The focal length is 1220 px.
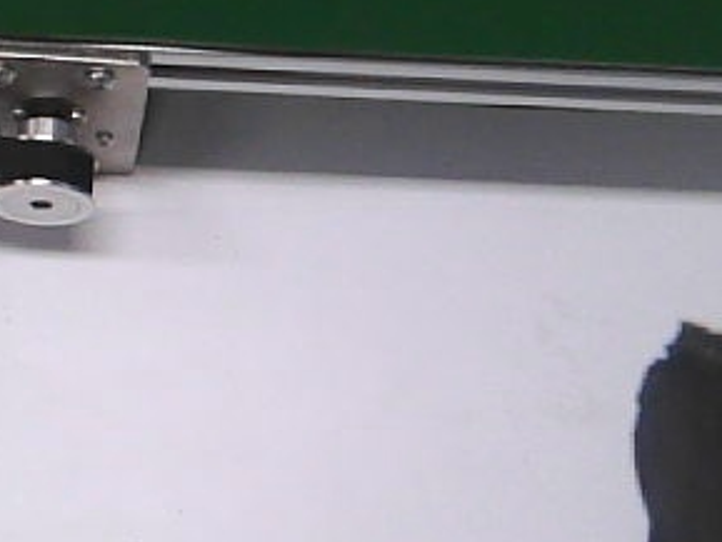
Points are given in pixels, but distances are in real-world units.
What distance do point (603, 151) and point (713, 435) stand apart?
296 mm

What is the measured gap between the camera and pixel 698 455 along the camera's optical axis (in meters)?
0.101

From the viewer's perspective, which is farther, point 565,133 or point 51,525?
point 565,133

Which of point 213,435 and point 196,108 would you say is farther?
point 196,108

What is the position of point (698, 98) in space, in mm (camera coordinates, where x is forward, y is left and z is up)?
(329, -87, 45)

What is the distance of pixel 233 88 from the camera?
0.307 m

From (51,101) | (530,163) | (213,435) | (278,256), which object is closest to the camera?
(51,101)

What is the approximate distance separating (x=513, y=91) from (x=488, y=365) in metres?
0.082

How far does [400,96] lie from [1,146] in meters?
0.103

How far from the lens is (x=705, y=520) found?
0.100 metres

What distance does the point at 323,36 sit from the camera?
11.79 inches

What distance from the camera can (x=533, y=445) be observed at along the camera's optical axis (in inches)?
13.80

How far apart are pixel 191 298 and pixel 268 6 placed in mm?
89

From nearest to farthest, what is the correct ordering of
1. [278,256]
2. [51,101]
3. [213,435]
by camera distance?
1. [51,101]
2. [213,435]
3. [278,256]

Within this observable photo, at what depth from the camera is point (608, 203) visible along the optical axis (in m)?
0.381

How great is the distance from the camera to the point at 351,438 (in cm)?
34.0

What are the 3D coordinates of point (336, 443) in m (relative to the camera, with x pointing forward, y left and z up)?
(0.339, 0.007, -0.046)

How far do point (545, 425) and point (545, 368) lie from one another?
0.053ft

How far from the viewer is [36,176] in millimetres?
299

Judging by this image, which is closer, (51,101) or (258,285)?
(51,101)

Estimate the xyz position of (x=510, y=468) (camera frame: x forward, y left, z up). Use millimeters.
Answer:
(347, -40, -53)

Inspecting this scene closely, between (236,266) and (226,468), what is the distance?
57mm

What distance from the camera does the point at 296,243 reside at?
35.6 cm
